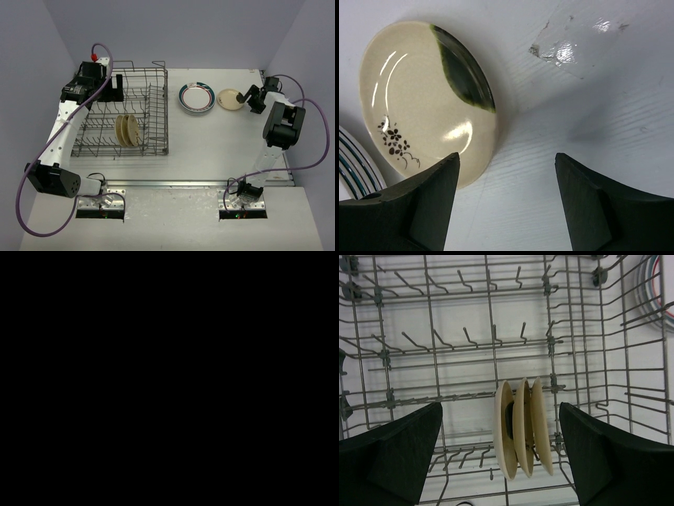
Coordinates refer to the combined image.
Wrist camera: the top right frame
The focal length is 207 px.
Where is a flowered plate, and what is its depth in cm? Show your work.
Location: (428, 104)
Opposite edges: (387, 26), (467, 185)
Size in the image = √((467 − 387)² + (185 − 26)²) = 178 px
Physical size ≈ 15.3 cm
Distance = focal length × physical size ÷ size in the image = 207 × 15.3 ÷ 178 = 17.8 cm
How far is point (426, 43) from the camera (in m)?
0.169
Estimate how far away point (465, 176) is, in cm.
20.2
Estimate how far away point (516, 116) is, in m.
0.169
